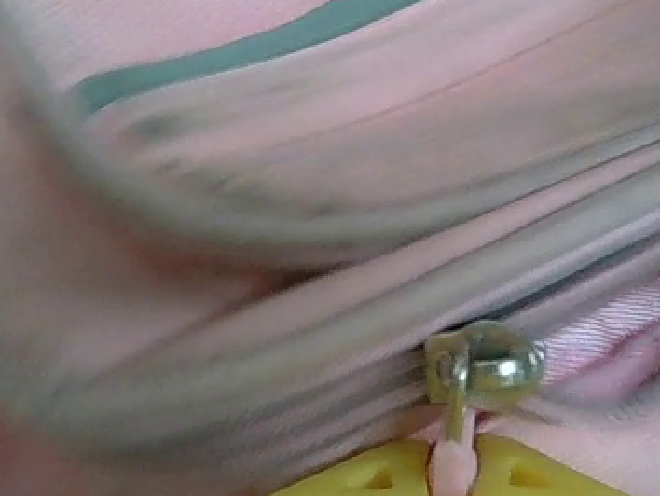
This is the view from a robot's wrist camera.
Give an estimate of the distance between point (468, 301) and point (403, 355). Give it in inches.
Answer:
0.4 inches.
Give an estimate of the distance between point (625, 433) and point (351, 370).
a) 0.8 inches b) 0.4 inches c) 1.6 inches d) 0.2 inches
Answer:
c) 1.6 inches
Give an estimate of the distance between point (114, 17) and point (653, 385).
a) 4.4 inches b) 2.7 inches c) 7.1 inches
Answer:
a) 4.4 inches
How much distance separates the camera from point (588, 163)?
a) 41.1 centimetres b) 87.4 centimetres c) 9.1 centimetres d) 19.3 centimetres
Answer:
c) 9.1 centimetres
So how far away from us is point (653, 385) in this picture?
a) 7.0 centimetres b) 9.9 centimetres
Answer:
b) 9.9 centimetres
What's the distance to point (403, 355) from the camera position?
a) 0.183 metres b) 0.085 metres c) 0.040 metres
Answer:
b) 0.085 metres
